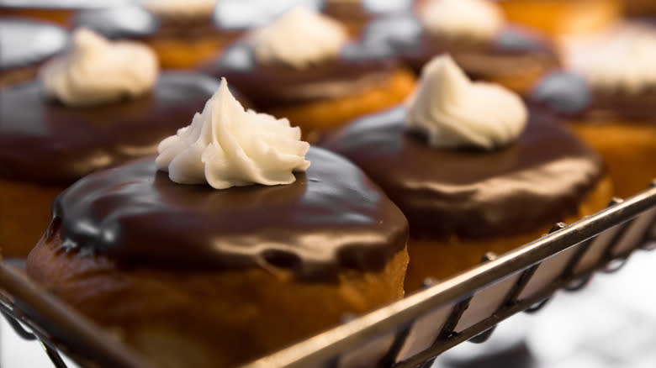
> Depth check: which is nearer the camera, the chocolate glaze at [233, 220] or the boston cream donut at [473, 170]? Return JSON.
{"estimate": "chocolate glaze"}
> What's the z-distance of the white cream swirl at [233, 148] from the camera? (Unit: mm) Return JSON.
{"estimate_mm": 222}
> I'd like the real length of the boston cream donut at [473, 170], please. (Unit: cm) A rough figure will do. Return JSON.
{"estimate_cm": 8}
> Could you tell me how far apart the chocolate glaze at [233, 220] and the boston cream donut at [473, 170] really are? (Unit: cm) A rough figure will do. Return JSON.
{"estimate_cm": 9}
